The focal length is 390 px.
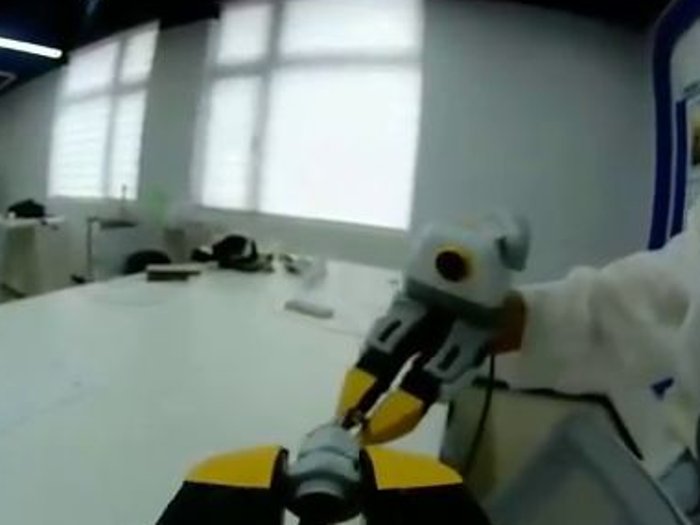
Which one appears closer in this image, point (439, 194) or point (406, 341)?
point (406, 341)

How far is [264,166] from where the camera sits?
2695 millimetres

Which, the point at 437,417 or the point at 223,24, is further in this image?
the point at 223,24

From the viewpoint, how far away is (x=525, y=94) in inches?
84.17

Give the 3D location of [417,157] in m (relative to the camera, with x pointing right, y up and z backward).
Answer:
(0.435, 0.669, -2.403)

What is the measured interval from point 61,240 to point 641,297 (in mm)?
3733

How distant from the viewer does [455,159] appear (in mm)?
2331

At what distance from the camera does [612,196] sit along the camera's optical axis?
6.737ft

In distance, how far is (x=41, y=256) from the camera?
2549mm

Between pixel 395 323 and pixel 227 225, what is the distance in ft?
9.002

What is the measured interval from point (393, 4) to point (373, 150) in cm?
109.5

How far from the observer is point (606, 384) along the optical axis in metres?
0.298

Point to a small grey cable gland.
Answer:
(325, 459)

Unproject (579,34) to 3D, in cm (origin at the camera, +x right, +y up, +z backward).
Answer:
(156.9, 152.6, -194.6)

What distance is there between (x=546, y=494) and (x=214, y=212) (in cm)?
290.0

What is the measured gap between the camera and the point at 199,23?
265.6 centimetres

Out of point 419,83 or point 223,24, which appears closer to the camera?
point 419,83

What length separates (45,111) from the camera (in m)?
3.258
